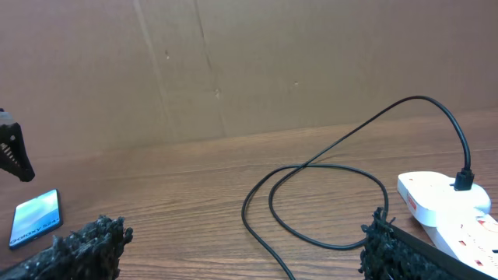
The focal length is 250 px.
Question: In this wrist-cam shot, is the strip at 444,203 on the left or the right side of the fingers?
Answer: Right, as far as I can tell.

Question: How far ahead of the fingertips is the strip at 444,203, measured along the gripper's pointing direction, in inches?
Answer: 5.5 inches ahead.

